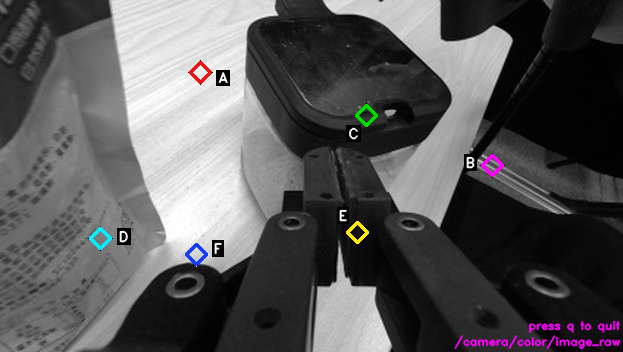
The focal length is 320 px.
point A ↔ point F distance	0.150 m
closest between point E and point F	point E
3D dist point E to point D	0.082 m
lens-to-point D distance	0.098 m
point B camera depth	1.266 m
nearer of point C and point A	point C
